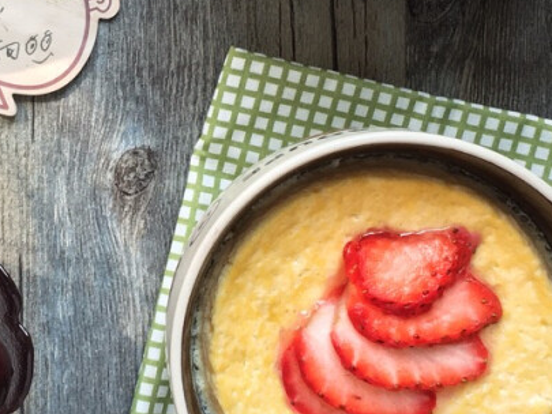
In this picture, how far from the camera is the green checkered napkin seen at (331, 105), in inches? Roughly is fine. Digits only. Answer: 21
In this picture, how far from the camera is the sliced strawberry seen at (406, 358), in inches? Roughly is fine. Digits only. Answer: 19
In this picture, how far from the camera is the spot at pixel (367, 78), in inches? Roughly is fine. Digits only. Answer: 22
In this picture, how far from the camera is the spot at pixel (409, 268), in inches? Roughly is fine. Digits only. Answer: 19
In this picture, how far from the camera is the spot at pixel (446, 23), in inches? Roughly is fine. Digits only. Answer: 22
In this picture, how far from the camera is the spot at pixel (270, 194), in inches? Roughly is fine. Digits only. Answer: 20
